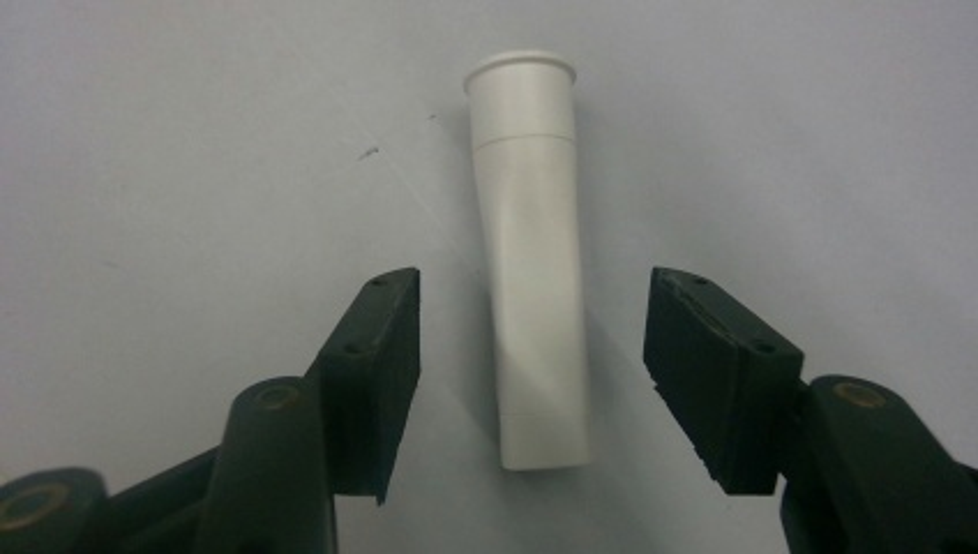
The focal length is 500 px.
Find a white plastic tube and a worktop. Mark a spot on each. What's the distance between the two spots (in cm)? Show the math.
White plastic tube: at (529, 252), depth: about 11.3 cm
Worktop: at (174, 148), depth: about 13.0 cm
Offset across the image: about 9.6 cm
Depth offset = 13.0 - 11.3 = 1.7 cm
Straight-line distance = sqrt(offset across the image^2 + depth offset^2) = sqrt(9.6^2 + 1.7^2) = 9.7 cm
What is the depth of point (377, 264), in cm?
12.9
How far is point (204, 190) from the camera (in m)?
0.130
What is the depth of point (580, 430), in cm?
11.5
